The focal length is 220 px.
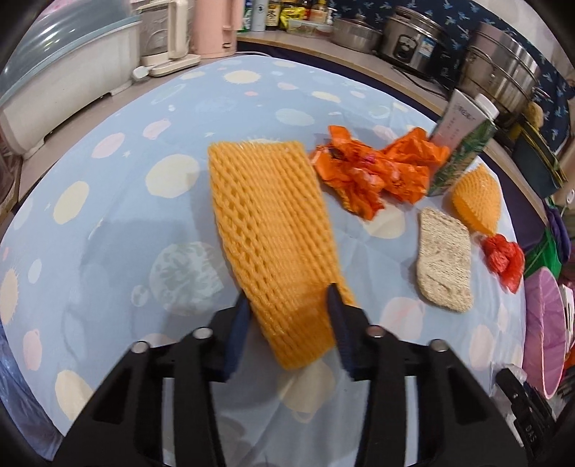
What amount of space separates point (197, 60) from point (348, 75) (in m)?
0.385

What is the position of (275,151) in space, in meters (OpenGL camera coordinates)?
(-0.008, 0.054, -0.139)

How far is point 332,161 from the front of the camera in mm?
172

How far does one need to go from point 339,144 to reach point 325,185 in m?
0.043

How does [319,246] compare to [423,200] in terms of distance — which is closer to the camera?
[319,246]

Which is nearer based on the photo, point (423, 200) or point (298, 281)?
point (298, 281)

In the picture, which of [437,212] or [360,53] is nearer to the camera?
[437,212]

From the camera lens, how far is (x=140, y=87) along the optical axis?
32.7 cm

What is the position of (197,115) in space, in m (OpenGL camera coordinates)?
(-0.105, 0.137, -0.216)

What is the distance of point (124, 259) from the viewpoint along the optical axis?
12.2 cm

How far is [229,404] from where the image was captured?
0.092m

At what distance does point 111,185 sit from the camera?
0.150 metres

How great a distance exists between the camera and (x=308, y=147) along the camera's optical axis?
0.687 ft

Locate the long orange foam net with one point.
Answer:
(269, 229)

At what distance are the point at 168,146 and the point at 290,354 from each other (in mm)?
207

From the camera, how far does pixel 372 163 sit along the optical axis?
5.71 inches

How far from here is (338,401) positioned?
0.101 meters

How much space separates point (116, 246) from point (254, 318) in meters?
0.112
